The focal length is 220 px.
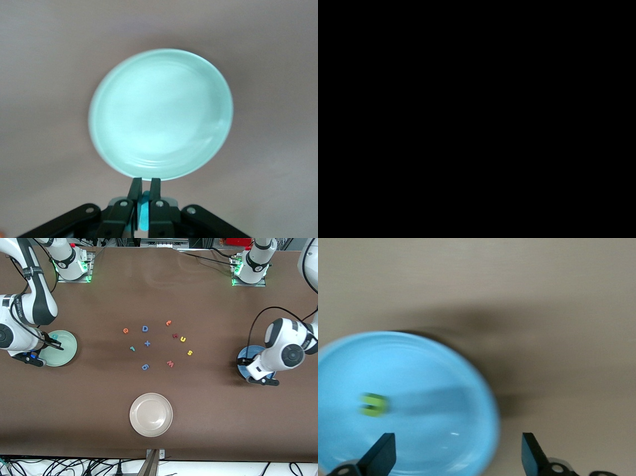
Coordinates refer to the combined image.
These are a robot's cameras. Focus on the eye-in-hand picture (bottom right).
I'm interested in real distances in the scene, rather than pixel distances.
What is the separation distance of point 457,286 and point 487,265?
0.03 m

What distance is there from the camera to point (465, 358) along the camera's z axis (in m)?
0.22

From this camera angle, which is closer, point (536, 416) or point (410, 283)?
point (410, 283)

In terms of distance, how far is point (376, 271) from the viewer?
0.19 meters

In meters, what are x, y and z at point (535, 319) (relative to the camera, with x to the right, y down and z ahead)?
(0.057, -0.037, 0.209)

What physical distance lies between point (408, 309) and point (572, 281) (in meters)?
0.15

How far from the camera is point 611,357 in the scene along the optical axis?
22.2 cm

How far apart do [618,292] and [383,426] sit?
0.903 ft

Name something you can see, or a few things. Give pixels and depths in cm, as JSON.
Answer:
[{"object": "small green letter", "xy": [374, 405], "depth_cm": 22.5}, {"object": "blue plate", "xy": [438, 381], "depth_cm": 21.8}]

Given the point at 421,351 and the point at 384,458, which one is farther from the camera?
the point at 421,351

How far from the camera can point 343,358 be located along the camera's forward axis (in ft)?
0.67

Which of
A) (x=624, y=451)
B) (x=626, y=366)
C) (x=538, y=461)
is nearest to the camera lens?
(x=538, y=461)

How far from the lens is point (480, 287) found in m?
0.20

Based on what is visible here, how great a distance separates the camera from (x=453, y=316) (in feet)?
0.67

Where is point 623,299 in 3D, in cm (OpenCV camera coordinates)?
(13.8, -5.5, 20.5)

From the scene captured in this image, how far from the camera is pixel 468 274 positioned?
0.640 ft

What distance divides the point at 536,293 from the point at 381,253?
14.5cm

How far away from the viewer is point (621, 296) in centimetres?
20.5
